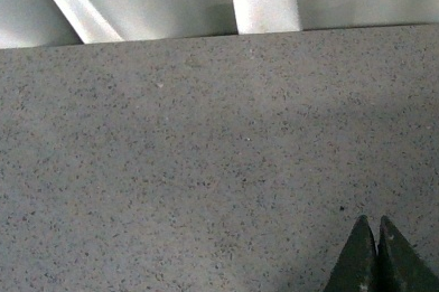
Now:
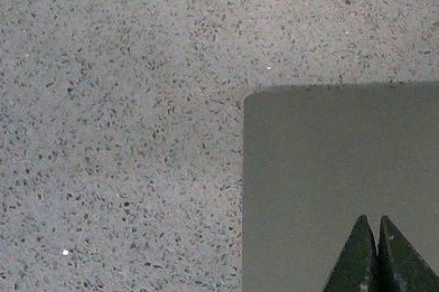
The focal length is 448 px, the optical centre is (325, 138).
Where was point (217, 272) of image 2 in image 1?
out of view
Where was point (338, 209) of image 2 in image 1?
out of view
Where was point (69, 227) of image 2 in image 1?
out of view
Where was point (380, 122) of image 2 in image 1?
out of view
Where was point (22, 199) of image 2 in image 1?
out of view
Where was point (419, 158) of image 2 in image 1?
out of view
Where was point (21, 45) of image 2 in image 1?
[77, 282]
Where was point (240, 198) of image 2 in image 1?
out of view
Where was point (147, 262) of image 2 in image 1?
out of view
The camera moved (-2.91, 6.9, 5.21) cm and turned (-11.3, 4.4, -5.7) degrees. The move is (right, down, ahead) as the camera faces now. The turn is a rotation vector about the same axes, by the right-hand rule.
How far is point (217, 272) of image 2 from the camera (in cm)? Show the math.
Match in image 1: out of view, so can't triangulate
Depth by eye ≈ 22.2 cm
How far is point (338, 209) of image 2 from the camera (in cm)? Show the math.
Match in image 1: out of view, so can't triangulate
Depth by eye ≈ 23.2 cm
